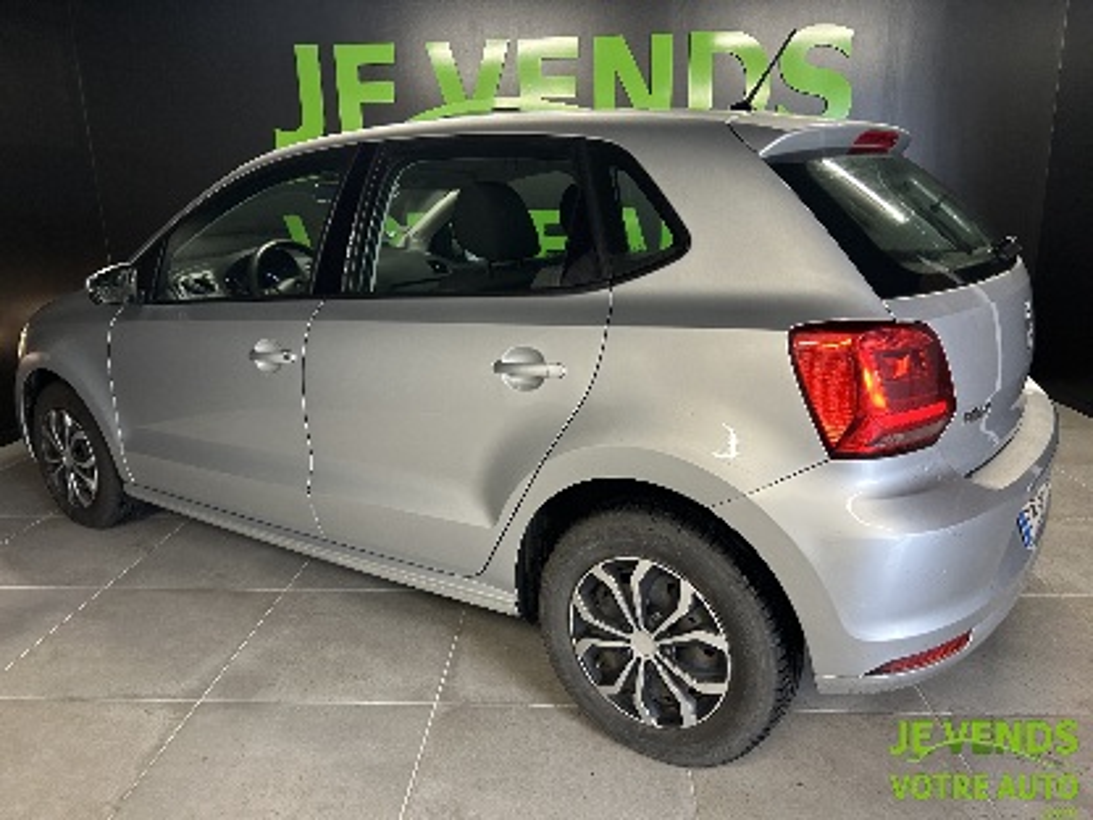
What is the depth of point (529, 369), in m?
1.706
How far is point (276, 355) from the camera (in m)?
2.197
